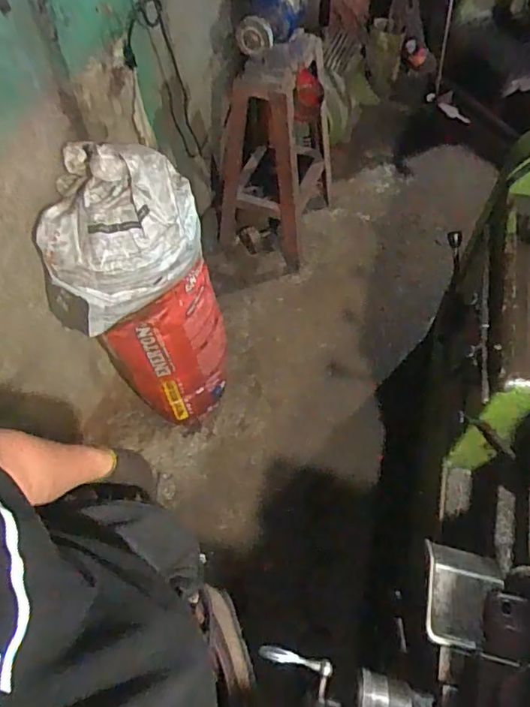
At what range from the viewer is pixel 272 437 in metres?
1.724

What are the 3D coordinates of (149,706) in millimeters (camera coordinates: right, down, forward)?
(-81, 247, 376)

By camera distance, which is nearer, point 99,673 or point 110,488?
point 99,673

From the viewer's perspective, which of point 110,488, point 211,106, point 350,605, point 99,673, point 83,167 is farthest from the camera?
point 211,106

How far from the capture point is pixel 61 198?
1258 mm

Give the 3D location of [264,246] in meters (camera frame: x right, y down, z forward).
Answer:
(-0.002, -0.428, 2.148)

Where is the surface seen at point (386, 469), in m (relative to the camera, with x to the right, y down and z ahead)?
(0.360, 0.343, 1.588)

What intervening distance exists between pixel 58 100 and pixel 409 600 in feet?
4.853

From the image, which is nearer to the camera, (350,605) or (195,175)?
(350,605)

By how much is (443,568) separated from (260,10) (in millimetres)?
1493

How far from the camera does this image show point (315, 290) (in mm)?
2040

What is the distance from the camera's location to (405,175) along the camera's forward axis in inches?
91.78

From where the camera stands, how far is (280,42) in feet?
4.956

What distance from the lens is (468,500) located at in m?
1.221

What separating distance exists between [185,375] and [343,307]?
28.91 inches

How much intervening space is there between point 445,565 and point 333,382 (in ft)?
3.647

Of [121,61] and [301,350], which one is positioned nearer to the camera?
[121,61]

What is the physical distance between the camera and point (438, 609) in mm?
699

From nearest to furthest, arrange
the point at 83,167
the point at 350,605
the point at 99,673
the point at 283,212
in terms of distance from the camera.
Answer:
the point at 99,673 → the point at 83,167 → the point at 350,605 → the point at 283,212

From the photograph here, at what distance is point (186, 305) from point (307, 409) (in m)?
0.593

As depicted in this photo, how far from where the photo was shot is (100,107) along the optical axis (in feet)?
4.175

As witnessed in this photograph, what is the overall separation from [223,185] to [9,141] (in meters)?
1.066

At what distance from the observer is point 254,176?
2160 millimetres
